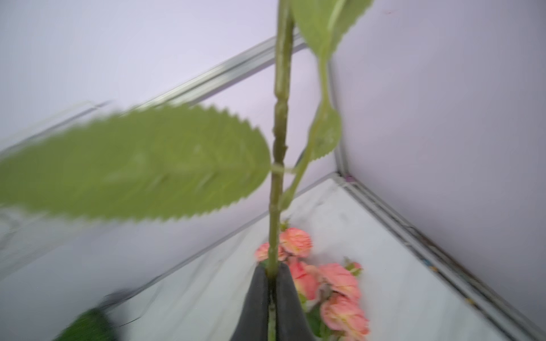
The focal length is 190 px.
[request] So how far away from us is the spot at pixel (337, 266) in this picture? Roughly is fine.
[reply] 38 centimeters
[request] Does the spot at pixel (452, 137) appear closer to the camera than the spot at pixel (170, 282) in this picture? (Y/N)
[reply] Y
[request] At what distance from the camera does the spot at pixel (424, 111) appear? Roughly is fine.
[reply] 30 centimeters
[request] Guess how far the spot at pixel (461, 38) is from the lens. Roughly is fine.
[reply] 23 centimeters
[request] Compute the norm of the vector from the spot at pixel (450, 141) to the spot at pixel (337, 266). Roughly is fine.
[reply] 27 centimeters
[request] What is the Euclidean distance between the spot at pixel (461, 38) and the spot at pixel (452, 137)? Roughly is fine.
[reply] 12 centimeters
